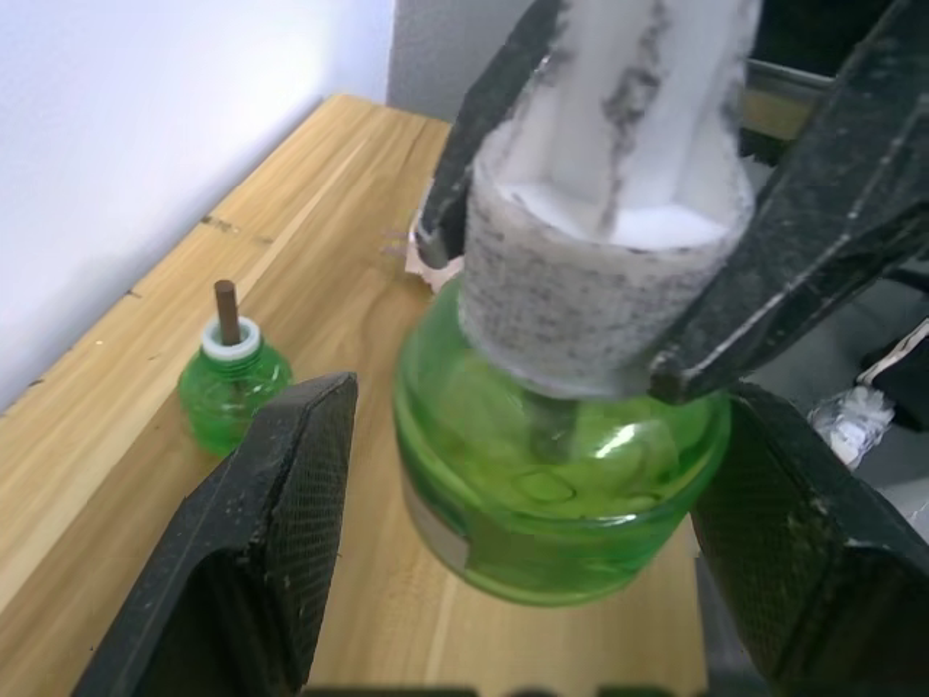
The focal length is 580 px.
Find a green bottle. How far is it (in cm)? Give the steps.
Pixel: (559, 526)
Edges: (393, 401), (676, 524)
Size in pixels = √((676 − 393)² + (524 − 401)²) = 309 px
Real size ≈ 4.2 cm
Depth = focal length × real size ÷ size in pixels = 580 × 4.2 ÷ 309 = 7.9 cm
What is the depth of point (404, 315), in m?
0.319
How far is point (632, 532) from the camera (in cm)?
8.0
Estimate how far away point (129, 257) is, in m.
0.306
